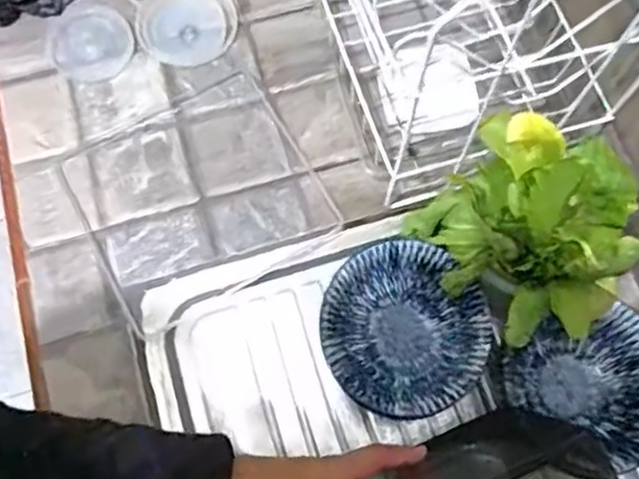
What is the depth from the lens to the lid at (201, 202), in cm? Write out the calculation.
Edge pixels: (94, 255), (297, 140)
Physical size across the view ≈ 24.0 cm
Size in pixels = √((297 - 94)² + (255 - 140)²) = 233 px
Focal length ≈ 670 px
Distance from the camera = focal length × physical size / size in pixels = 670 × 24.0 / 233 = 69.0 cm
